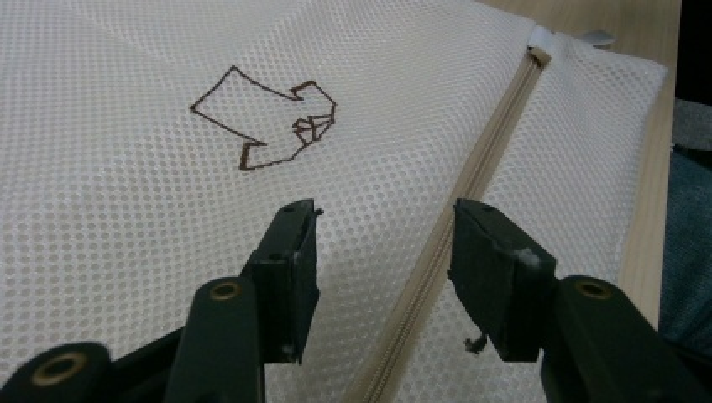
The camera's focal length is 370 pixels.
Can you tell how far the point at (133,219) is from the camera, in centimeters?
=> Approximately 14.1 cm.
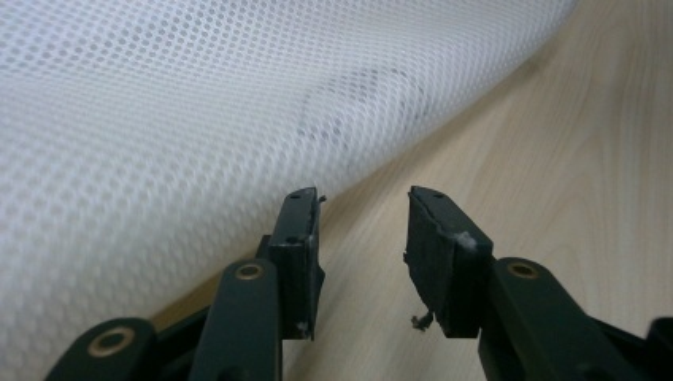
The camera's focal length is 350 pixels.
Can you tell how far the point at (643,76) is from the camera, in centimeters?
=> Approximately 22.4 cm.
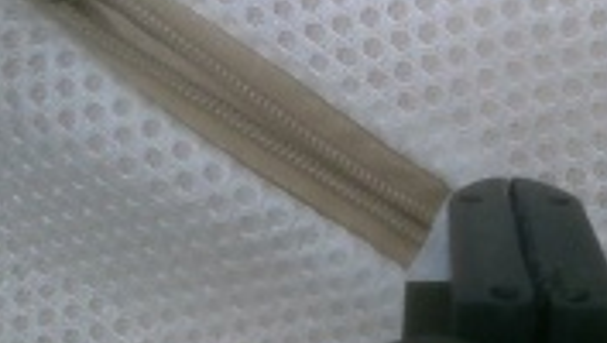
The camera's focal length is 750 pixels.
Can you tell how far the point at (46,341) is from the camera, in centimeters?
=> Approximately 12.4 cm.
